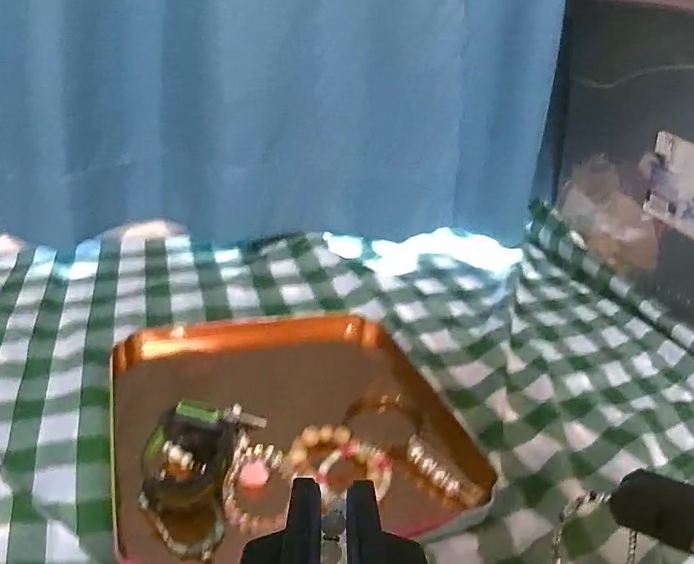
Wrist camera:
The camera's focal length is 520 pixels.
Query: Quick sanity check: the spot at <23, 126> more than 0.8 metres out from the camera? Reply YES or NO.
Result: NO.
